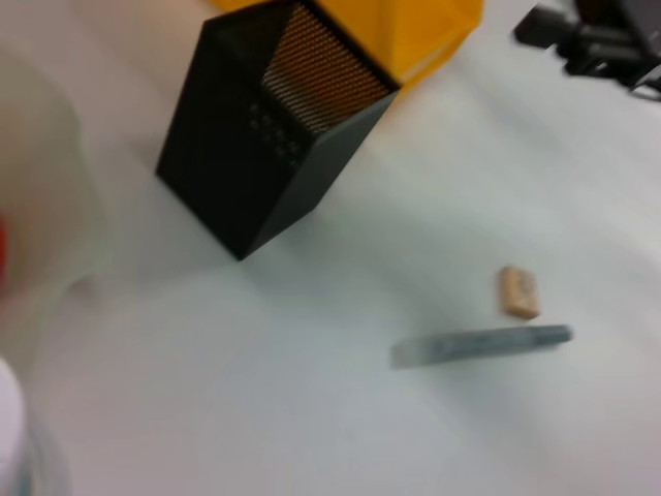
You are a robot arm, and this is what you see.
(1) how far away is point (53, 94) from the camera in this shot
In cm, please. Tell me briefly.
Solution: Its depth is about 29.3 cm.
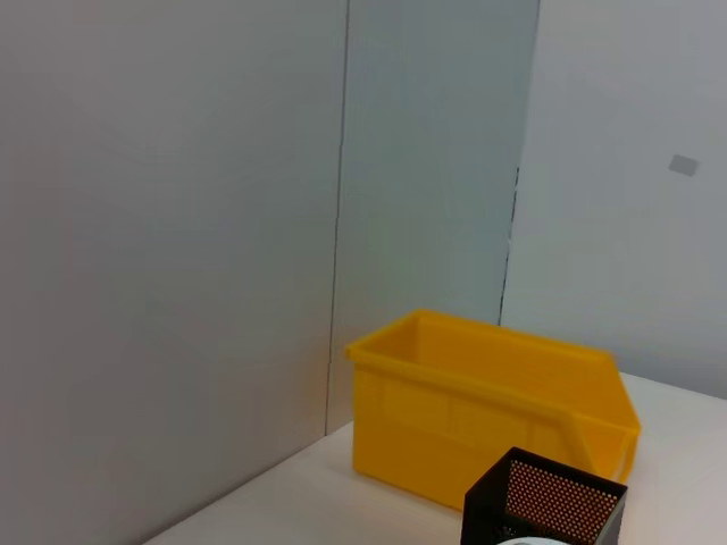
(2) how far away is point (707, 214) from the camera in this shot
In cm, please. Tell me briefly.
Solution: Its depth is about 86.5 cm.
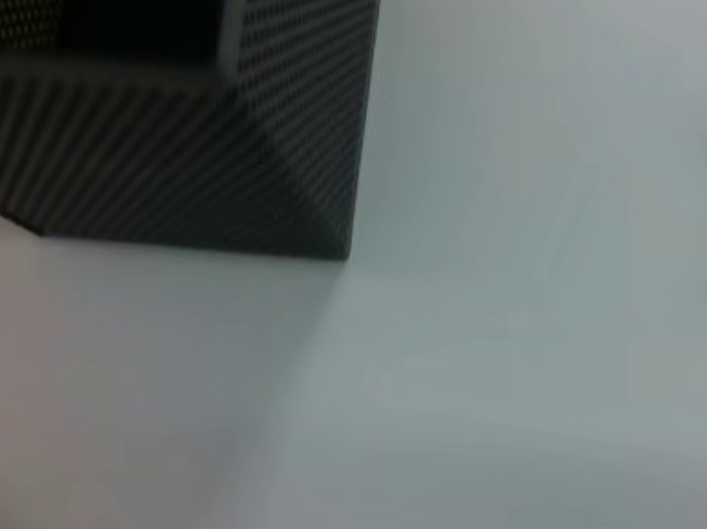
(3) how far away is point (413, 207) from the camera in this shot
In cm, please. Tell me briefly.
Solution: Its depth is about 23.9 cm.
